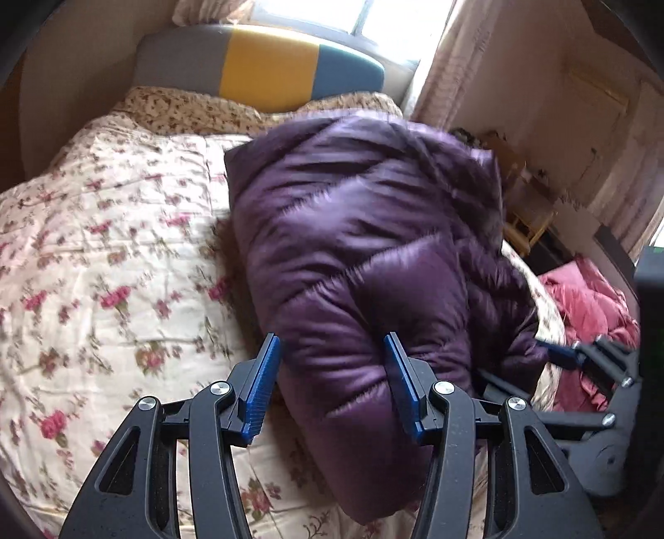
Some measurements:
Prompt: Please report the distance between the lens and the point at column 270, row 125. Reply in plain English.
Response: 82.2 cm, roughly.

Prompt: Tell me the distance between the camera and the point at column 516, row 190. Reply in plain English.
Response: 147.0 cm.

Prompt: Along the viewing direction, how far away is the point at column 163, row 193? Reply in plain English.
Response: 27.9 cm, roughly.

Prompt: Please estimate how far the point at column 270, row 125 lies from the point at column 211, row 270. Reply in plain English.
Response: 82.9 cm or so.

Prompt: Say the depth of the point at column 122, row 373. Reply in plain English.
Response: Roughly 12.6 cm from the viewpoint.

Prompt: At what distance from the camera does the point at column 134, row 278 appear? Reply in plain English.
Response: I'd estimate 18.2 cm.

Prompt: What depth does the camera see the point at column 211, row 270 at? Reply in plain English.
Response: Estimated at 22.3 cm.

